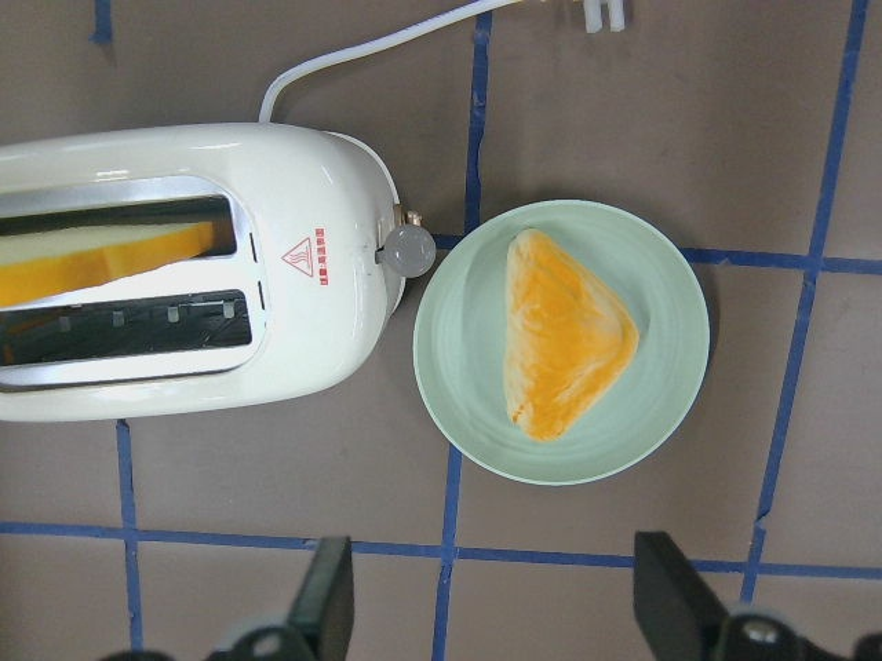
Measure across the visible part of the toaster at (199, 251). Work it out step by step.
Real size ~ 12.9 cm
Opposite edges: (194, 125), (207, 409)
Size in the image = sqrt((207 - 194)**2 + (409 - 125)**2) = 284 px
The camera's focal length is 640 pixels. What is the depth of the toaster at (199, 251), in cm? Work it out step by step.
Depth = focal length * real size / size in the image = 640 * 12.9 / 284 = 29.1 cm
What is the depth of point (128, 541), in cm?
49.4
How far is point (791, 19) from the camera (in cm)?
40.4
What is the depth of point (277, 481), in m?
0.481
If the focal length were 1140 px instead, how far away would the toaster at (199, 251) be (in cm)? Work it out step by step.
Depth = focal length * real size / size in the image = 1140 * 12.9 / 284 = 51.8 cm
